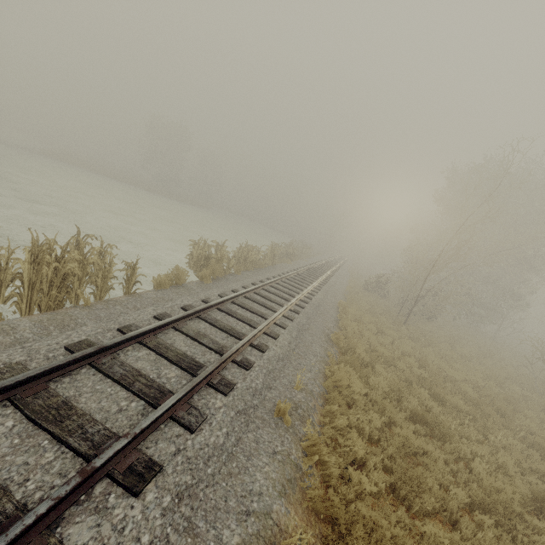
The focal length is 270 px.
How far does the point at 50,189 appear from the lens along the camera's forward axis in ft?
61.3

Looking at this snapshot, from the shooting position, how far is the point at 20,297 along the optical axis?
18.6ft

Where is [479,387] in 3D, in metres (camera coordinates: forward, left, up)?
(11.15, -8.45, -4.72)

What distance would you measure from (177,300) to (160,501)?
543 centimetres

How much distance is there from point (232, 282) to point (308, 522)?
8.78 m

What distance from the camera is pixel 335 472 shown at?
446 cm

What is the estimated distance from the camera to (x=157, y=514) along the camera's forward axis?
2.74 meters

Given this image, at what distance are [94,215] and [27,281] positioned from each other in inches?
509

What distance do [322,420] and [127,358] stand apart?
387cm

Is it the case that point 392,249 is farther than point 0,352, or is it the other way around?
point 392,249

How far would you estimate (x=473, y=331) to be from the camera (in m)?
25.7

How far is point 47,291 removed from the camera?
5.84 metres

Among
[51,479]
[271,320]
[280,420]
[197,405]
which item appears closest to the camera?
[51,479]

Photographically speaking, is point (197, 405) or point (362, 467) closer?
point (197, 405)

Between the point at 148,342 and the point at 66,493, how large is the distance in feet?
9.45

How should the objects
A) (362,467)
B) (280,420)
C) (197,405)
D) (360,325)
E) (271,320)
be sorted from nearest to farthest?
(197,405)
(280,420)
(362,467)
(271,320)
(360,325)

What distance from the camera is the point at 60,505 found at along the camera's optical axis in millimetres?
2438

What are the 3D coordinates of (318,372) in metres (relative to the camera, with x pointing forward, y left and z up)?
(7.06, -1.20, -2.59)

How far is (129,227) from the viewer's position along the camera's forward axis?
1714 centimetres

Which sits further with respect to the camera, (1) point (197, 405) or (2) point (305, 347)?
(2) point (305, 347)

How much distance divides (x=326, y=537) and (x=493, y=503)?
371 cm

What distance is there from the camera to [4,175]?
17188 mm

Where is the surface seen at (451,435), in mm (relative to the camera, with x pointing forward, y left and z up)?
(6645, -4371, -3976)
